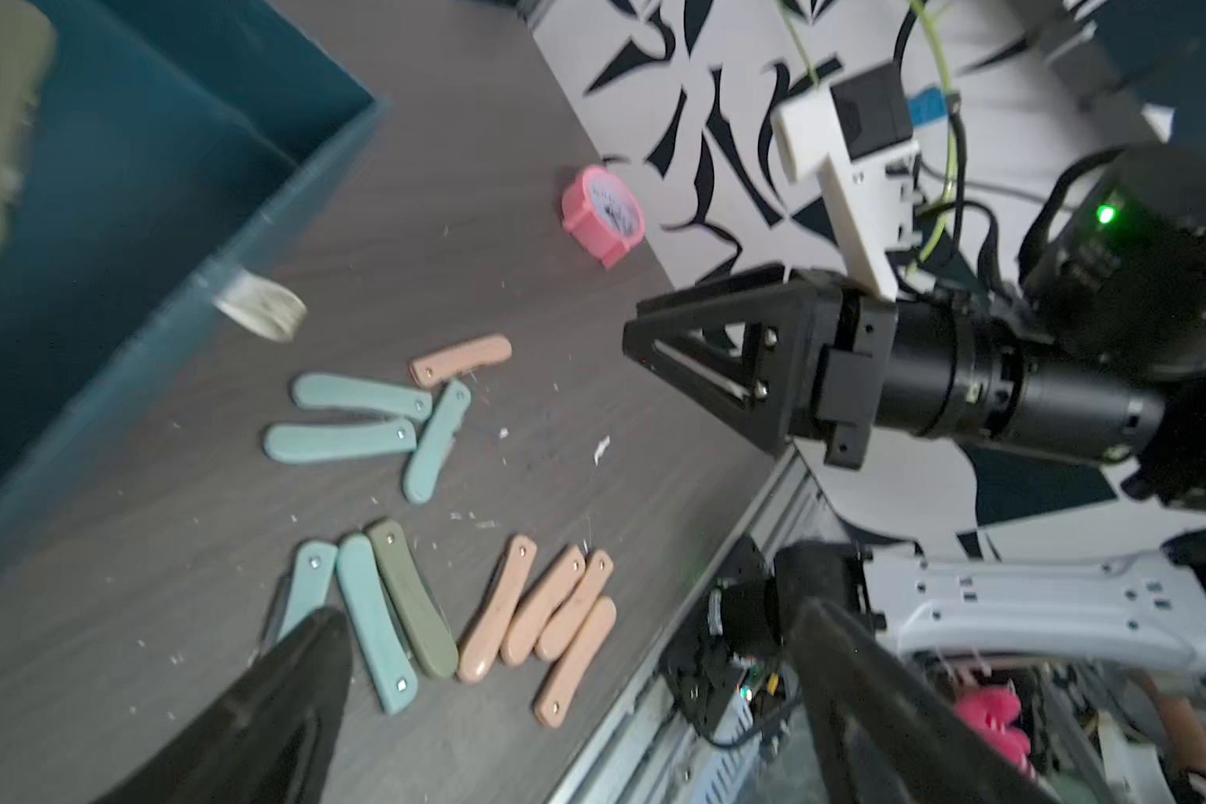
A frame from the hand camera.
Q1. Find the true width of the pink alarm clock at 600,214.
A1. approximately 0.102m

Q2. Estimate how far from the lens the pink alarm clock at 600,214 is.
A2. approximately 0.633m

